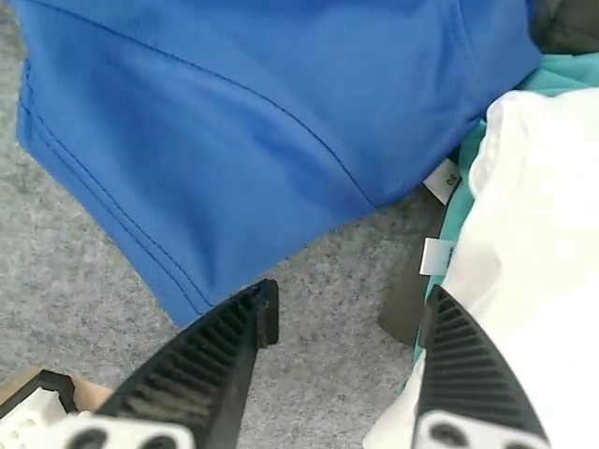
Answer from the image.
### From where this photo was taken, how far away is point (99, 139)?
It's roughly 16.4 cm from the lens.

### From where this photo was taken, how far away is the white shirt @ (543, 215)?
It's roughly 11.6 cm from the lens.

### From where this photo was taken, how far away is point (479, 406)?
It's roughly 8.2 cm from the lens.

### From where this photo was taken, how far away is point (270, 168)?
It's roughly 17.0 cm from the lens.

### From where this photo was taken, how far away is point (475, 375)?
It's roughly 9.0 cm from the lens.

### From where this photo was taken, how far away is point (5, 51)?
It's roughly 15.6 cm from the lens.

